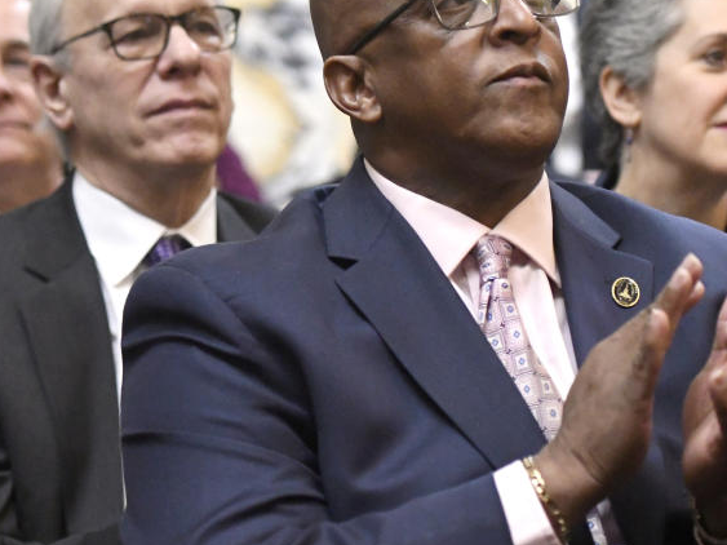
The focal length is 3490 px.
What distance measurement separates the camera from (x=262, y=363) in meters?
3.87

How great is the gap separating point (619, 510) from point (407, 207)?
1.83 feet

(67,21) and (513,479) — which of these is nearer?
(513,479)

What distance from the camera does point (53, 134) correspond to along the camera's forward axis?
20.7 ft

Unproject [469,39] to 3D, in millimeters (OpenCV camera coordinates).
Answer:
(122, -268, 4025)

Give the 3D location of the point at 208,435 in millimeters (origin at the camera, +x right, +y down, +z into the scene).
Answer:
(-168, 178, 3794)

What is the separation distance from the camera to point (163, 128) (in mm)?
5651

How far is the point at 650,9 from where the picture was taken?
6.35 meters

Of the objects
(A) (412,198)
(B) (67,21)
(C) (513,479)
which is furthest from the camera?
(B) (67,21)

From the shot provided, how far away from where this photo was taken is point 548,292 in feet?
13.4

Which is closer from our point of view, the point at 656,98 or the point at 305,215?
the point at 305,215

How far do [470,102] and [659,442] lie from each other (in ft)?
1.48

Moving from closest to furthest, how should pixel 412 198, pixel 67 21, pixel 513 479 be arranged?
pixel 513 479 → pixel 412 198 → pixel 67 21

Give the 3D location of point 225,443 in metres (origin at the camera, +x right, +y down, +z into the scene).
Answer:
(-0.15, 0.18, 3.77)

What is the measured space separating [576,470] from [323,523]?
0.31m

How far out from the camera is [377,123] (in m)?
4.22

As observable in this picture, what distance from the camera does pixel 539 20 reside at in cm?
409

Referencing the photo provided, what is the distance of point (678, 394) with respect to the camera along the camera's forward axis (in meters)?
3.97

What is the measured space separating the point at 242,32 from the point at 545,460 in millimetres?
6712

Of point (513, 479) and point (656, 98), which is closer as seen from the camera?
point (513, 479)

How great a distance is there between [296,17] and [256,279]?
633 cm

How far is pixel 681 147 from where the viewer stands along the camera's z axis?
20.4 ft

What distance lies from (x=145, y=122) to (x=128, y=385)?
165 centimetres
